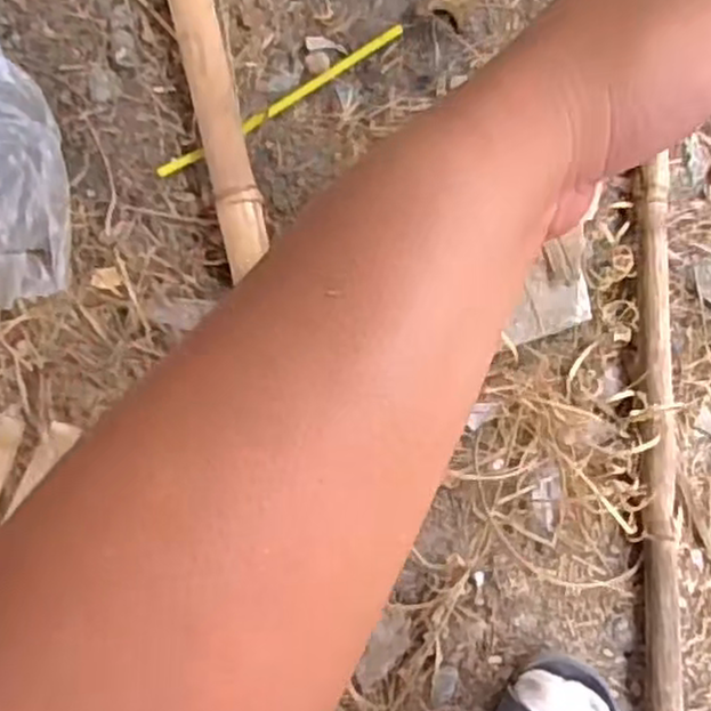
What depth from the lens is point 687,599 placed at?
0.688 metres

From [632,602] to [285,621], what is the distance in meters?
0.548

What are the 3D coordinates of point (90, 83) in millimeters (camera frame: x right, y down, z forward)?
(-210, -219, 750)

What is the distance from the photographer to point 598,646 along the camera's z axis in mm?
690

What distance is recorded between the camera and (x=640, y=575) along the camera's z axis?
68.1cm

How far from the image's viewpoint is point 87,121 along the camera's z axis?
74.7 cm

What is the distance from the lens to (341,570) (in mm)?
228

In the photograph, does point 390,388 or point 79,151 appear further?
point 79,151

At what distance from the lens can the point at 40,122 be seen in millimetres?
722

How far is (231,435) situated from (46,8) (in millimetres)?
652

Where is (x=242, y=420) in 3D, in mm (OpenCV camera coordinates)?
(-26, 17, 217)

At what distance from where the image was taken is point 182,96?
74.9 cm

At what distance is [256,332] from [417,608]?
52.6 cm

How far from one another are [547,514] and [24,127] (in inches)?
20.41

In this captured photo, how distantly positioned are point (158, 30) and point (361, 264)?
60.4cm

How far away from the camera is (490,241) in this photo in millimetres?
236

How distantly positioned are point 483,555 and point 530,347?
0.184 meters

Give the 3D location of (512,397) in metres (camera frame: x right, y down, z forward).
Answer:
(0.136, 0.038, 0.703)

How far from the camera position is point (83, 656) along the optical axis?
0.202 metres
